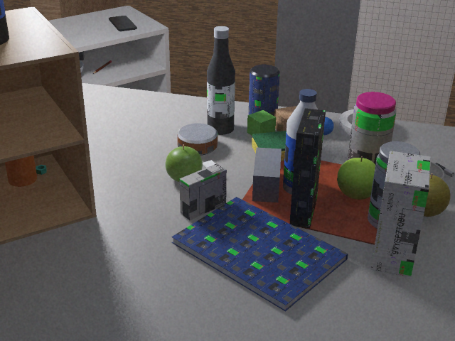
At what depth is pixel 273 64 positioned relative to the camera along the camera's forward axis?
421.8cm

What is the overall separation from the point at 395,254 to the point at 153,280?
1.258ft

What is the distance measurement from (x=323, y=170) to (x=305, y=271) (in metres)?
0.330

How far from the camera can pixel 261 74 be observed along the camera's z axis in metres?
1.446

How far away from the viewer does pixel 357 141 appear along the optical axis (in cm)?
131.1

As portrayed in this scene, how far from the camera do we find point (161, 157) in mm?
1382

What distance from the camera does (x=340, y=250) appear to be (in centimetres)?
110.8

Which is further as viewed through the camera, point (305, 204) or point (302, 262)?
point (305, 204)

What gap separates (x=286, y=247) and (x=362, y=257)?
0.126 m

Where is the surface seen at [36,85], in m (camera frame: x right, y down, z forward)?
(-0.366, -0.163, 1.288)

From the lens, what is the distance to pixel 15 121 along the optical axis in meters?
1.165

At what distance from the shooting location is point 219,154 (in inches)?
54.93

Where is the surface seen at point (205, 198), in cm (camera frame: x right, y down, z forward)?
(-4.0, 5.0, 119.6)

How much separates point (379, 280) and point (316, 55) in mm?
1945

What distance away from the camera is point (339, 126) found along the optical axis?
1.489m

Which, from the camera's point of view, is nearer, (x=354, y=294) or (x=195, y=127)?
(x=354, y=294)
